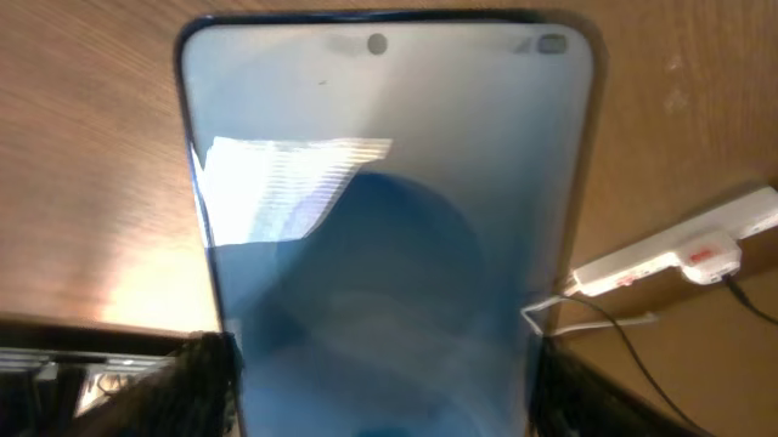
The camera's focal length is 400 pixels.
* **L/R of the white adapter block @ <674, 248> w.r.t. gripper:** right
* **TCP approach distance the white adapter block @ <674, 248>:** 292 millimetres
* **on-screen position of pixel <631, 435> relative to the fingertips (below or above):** below
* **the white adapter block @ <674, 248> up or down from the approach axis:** down
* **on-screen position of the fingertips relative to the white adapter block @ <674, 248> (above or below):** below
